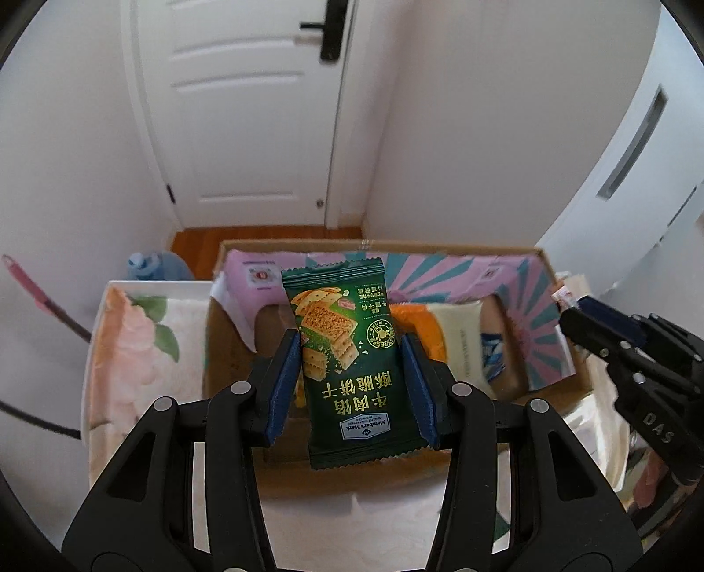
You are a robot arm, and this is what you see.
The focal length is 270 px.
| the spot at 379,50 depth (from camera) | 66.9 centimeters |
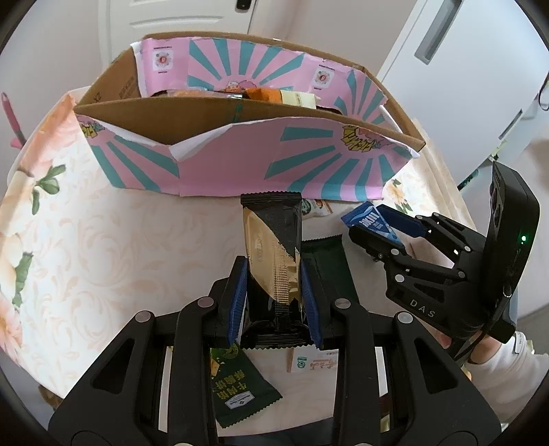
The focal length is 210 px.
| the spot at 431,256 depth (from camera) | 19.1 centimeters |
